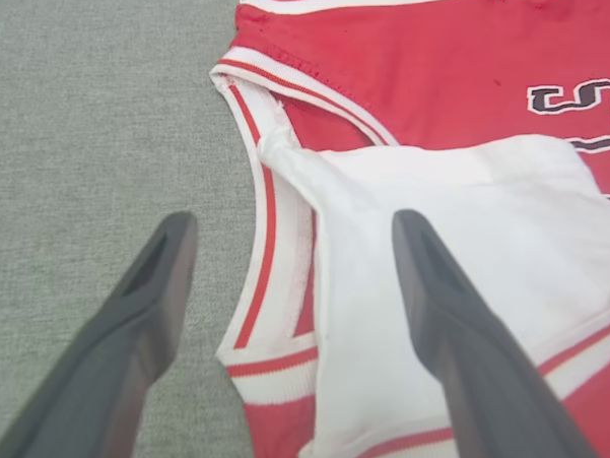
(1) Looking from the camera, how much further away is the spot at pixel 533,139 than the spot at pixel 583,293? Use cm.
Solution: It's 3.7 cm deeper.
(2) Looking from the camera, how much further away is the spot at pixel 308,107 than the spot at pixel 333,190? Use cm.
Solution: It's 4.9 cm deeper.
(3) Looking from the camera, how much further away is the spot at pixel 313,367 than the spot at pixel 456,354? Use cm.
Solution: It's 9.1 cm deeper.
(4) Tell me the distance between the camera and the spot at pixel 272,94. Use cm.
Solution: The camera is 23.8 cm from the spot at pixel 272,94.
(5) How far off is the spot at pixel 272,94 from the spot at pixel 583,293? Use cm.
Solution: ~15.7 cm
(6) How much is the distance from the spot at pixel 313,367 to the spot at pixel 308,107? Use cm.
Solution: About 12.4 cm.
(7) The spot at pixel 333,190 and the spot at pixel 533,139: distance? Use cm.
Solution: ~9.5 cm
